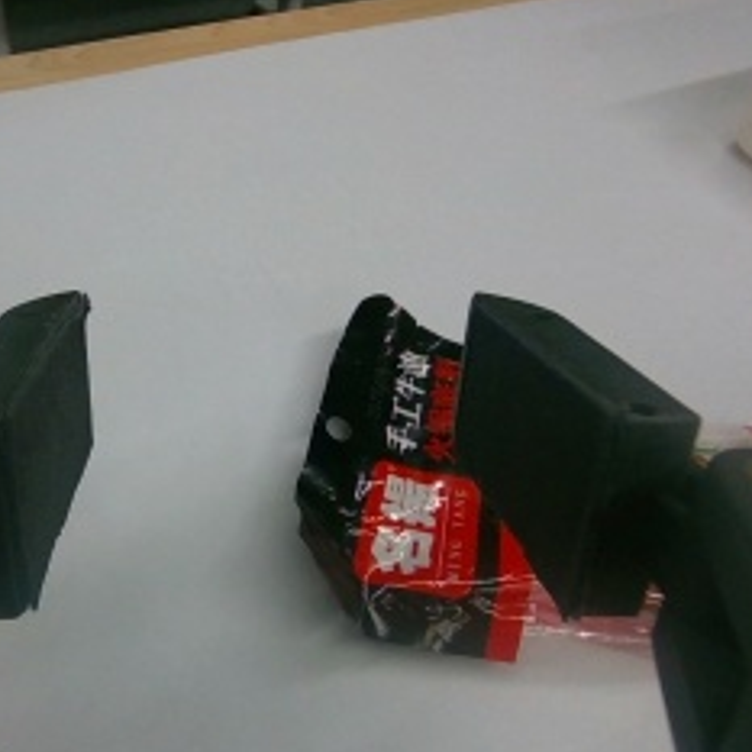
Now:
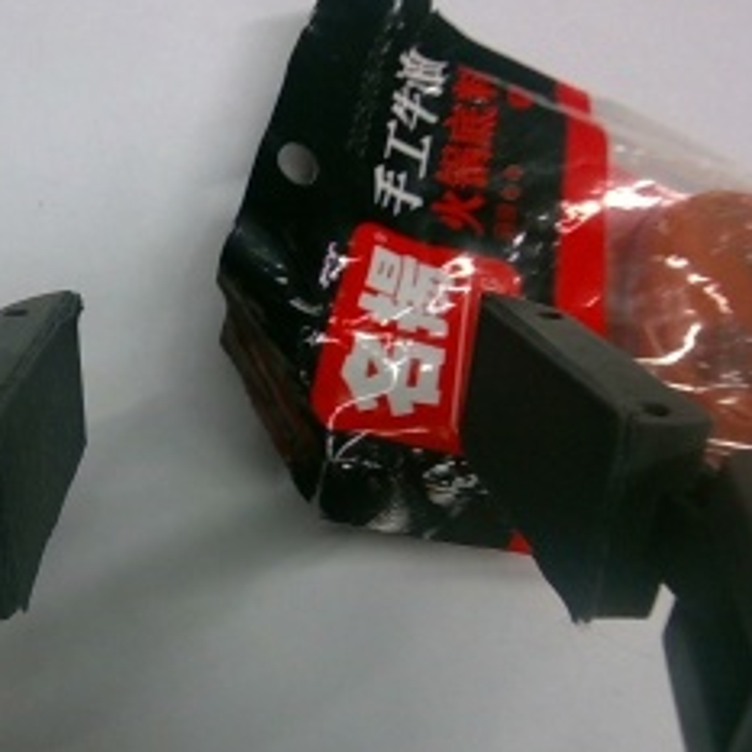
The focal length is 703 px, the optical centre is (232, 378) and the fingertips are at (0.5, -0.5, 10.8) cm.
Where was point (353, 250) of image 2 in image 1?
[375, 477]
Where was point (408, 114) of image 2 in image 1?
[405, 391]
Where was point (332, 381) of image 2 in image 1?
[366, 555]
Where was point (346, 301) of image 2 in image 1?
[372, 508]
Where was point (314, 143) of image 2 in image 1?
[347, 415]
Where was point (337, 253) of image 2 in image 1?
[365, 479]
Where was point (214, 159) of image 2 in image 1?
[289, 425]
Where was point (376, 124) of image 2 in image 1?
[385, 399]
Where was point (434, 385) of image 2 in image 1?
[427, 555]
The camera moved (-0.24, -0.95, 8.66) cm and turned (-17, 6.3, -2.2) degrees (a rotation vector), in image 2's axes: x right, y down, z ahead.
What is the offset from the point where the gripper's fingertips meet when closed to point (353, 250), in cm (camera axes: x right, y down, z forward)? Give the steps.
Match in image 1: (375, 477)
Lens distortion: small
Without the rotation = (375, 477) rotated by (17, -6.3, 2.2) degrees = (296, 271)
Parallax in x = 296 − 353 = -57 px
Pixels from centre = 296 − 232 = 64 px
Depth = (focal length × move right − pixels from centre × move ahead) ÷ parallax = (703 × (-0.24) − 64 × 8.66) ÷ (-57) = (-168.72 − 554.24) ÷ (-57) = -722.96 ÷ (-57) = 12.7 cm
Right of the camera = (x − centre x) × depth ÷ focal length = (353 − 232) × 12.7 ÷ 703 = 2.2 cm
Down from the camera = (y − centre y) × depth ÷ focal length = (250 − 378) × 12.7 ÷ 703 = -2.3 cm
From the fingertips = (right, down, depth) − fingertips = (2.2, -2.3, 12.7) − (0.5, -0.5, 10.8) = (1.7, -1.8, 1.9) cm
Would closing now pinch that exact spot? no
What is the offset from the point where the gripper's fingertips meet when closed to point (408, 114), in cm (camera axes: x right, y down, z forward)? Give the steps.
Match in image 1: (405, 391)
Lens distortion: small
Without the rotation = (405, 391) rotated by (17, -6.3, 2.2) degrees = (333, 184)
Parallax in x = 333 − 408 = -75 px
Pixels from centre = 333 − 232 = 101 px
Depth = (focal length × move right − pixels from centre × move ahead) ÷ parallax = (703 × (-0.24) − 101 × 8.66) ÷ (-75) = (-168.72 − 874.66) ÷ (-75) = -1043.38 ÷ (-75) = 13.9 cm
Right of the camera = (x − centre x) × depth ÷ focal length = (408 − 232) × 13.9 ÷ 703 = 3.5 cm
Down from the camera = (y − centre y) × depth ÷ focal length = (114 − 378) × 13.9 ÷ 703 = -5.2 cm
From the fingertips = (right, down, depth) − fingertips = (3.5, -5.2, 13.9) − (0.5, -0.5, 10.8) = (3.0, -4.7, 3.1) cm
Would closing now pinch that exact spot? no
